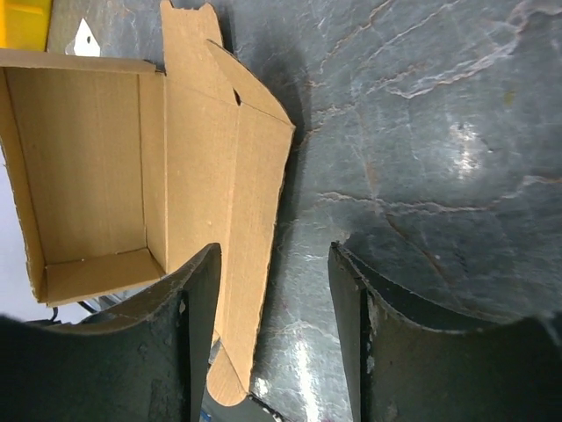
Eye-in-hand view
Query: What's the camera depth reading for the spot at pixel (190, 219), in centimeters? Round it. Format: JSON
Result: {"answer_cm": 25}
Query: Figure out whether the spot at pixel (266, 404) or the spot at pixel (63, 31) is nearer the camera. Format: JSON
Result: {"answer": "spot at pixel (266, 404)"}
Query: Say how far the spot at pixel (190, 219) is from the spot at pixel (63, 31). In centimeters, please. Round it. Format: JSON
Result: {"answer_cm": 35}
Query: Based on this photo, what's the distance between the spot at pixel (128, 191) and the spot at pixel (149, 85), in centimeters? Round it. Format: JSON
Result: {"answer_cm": 9}
